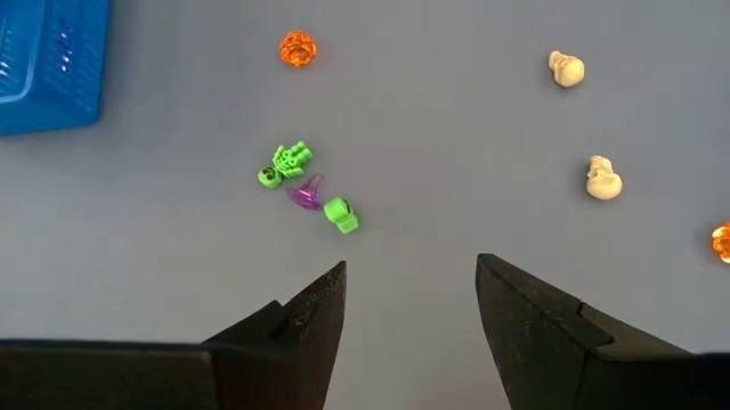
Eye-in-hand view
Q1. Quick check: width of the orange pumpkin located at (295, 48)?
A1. 2.4 cm

